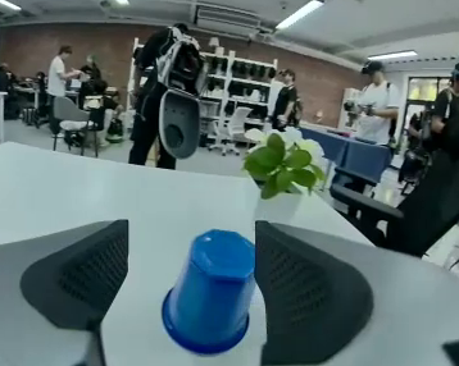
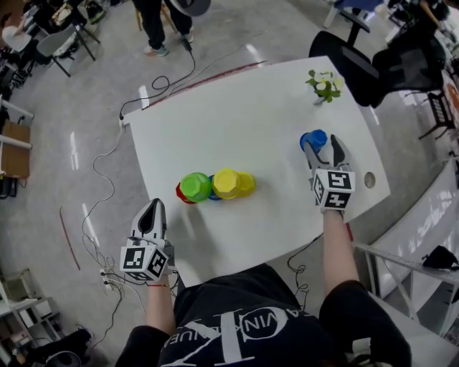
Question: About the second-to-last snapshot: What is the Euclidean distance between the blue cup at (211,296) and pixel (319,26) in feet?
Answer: My estimate is 15.7ft.

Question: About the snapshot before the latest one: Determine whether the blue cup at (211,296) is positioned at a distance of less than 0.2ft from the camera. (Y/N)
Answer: N

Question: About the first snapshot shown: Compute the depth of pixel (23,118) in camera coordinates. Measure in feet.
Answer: That's 8.0ft.

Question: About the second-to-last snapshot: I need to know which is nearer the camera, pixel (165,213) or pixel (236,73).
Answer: It looks like pixel (165,213) is nearer.

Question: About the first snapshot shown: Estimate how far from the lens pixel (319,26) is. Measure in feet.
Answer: Looks like 10.2ft.

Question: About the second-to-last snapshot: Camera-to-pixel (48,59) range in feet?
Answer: The camera is 8.6ft from pixel (48,59).

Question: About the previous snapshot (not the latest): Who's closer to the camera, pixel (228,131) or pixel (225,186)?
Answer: Pixel (225,186) is closer.

